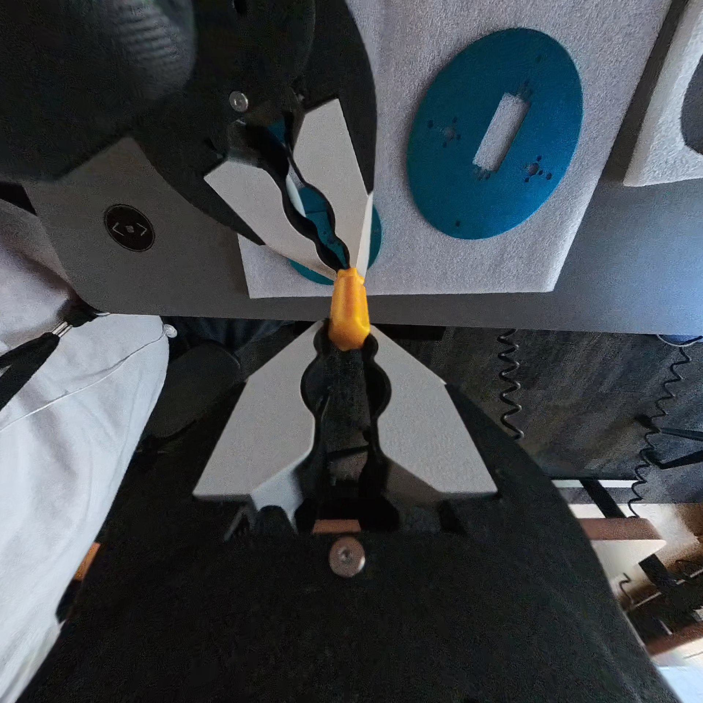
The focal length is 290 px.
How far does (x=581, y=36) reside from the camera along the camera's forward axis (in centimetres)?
18.0

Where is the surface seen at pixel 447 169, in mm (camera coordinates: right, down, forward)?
(70, -133, 215)

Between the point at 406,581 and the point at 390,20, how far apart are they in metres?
0.261

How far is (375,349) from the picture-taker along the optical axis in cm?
11.3

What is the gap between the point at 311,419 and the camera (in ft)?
0.268

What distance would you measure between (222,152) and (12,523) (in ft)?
1.066

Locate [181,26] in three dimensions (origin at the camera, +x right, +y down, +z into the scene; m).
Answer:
(-0.022, -0.042, 0.038)

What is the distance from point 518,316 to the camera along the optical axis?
0.971 feet

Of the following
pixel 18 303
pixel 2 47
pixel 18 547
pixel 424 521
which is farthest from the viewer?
pixel 18 303

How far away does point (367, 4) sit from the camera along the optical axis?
0.549ft

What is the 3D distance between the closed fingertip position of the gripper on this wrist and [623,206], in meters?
0.263

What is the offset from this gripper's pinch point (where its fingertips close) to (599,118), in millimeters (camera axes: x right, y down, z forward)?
(173, -148, 51)

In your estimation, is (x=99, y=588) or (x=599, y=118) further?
(x=599, y=118)

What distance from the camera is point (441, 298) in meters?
0.280

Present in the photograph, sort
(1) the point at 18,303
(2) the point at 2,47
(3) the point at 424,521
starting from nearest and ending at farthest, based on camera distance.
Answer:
(2) the point at 2,47 → (3) the point at 424,521 → (1) the point at 18,303

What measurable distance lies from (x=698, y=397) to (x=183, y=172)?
85.64 inches

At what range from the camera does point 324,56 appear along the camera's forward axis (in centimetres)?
9.8

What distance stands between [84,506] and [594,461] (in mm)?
2209

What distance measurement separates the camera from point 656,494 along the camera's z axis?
1.934 metres

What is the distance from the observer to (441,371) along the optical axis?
1249 millimetres

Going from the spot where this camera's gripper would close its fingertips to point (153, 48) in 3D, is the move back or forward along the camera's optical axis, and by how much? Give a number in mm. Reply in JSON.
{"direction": "back", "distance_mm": 117}

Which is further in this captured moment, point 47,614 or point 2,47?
point 47,614

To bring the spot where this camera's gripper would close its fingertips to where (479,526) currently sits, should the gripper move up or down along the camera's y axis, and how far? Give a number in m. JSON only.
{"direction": "down", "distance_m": 0.047}

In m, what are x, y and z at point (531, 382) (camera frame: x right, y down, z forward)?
(0.800, 0.139, 1.308)

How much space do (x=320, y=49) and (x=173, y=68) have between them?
8.5 cm

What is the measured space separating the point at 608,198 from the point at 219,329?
452 millimetres

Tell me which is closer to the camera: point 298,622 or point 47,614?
point 298,622
